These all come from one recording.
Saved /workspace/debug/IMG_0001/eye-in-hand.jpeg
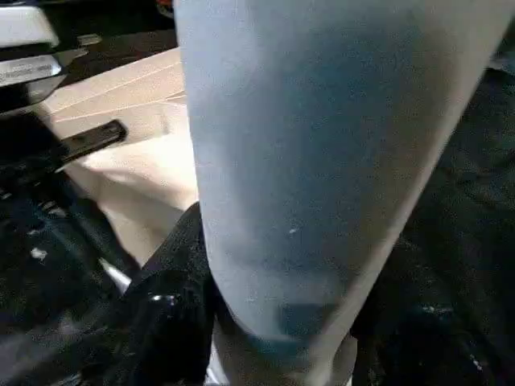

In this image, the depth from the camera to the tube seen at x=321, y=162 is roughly 4.8 centimetres.
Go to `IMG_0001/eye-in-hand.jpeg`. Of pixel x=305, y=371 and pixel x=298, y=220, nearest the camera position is pixel x=298, y=220.
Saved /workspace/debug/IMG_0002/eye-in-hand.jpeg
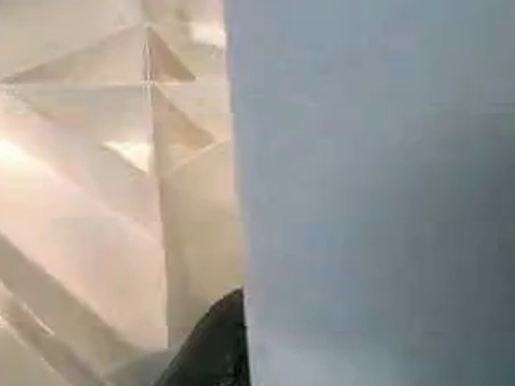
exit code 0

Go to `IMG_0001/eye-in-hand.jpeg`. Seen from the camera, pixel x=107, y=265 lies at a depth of 18.8 centimetres.
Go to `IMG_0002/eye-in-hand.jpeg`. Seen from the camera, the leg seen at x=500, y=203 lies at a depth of 4.4 centimetres.
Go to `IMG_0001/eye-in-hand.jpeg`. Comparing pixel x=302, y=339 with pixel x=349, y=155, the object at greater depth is pixel x=302, y=339.
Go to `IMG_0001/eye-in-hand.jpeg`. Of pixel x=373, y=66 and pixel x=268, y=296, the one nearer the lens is pixel x=373, y=66.
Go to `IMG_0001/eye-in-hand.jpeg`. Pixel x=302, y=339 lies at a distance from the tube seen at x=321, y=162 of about 4.3 centimetres.
